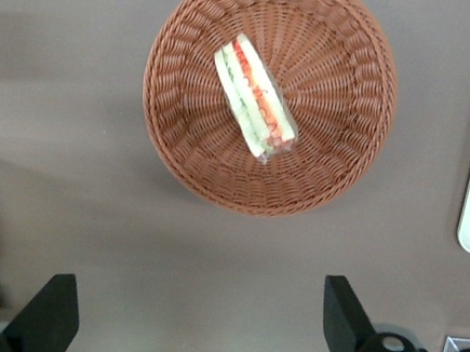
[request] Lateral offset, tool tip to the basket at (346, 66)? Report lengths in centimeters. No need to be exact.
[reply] For the basket at (346, 66): 15 cm right.
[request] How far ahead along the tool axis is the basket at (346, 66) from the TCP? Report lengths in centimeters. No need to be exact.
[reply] Around 37 cm forward.
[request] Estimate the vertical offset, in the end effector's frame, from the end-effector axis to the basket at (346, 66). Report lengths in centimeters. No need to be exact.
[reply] You'd move 9 cm up.
